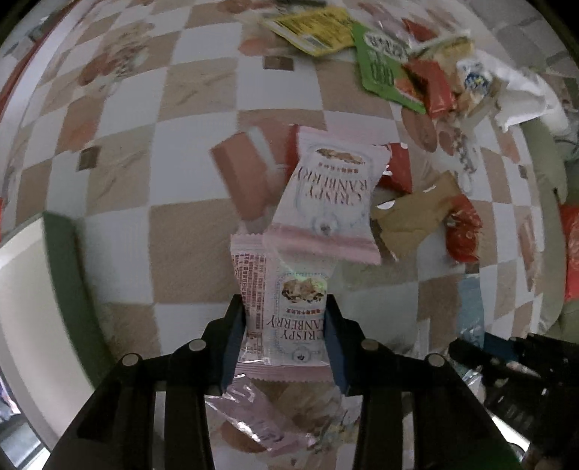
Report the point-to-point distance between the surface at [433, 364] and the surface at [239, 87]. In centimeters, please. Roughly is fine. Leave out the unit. 20
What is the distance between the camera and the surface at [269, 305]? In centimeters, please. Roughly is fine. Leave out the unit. 11
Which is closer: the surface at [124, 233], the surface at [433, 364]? surface at [433, 364]
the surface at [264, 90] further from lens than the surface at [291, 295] yes
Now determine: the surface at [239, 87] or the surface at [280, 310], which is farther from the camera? surface at [239, 87]
